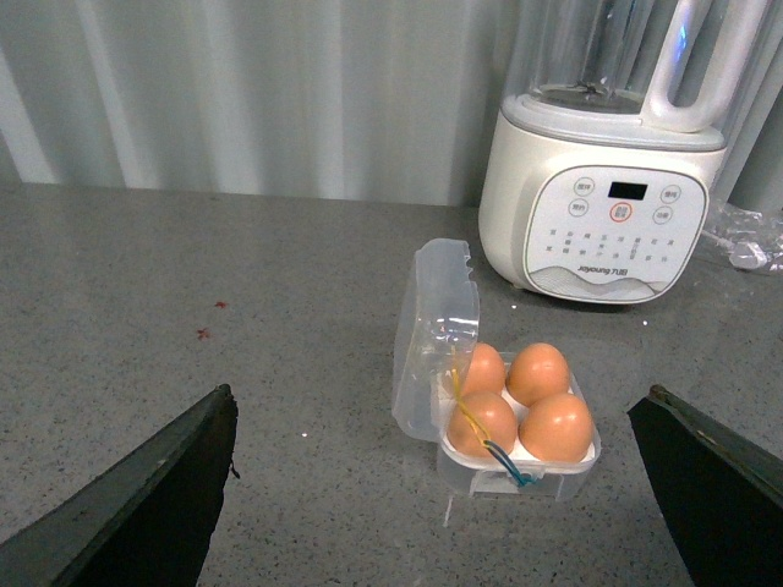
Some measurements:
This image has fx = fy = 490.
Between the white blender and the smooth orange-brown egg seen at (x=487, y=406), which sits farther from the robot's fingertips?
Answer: The white blender.
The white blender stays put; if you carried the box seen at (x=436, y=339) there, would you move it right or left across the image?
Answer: Right.
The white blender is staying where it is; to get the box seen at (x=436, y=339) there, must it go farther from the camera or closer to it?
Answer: Farther.
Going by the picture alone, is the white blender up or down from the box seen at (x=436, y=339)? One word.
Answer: Up.
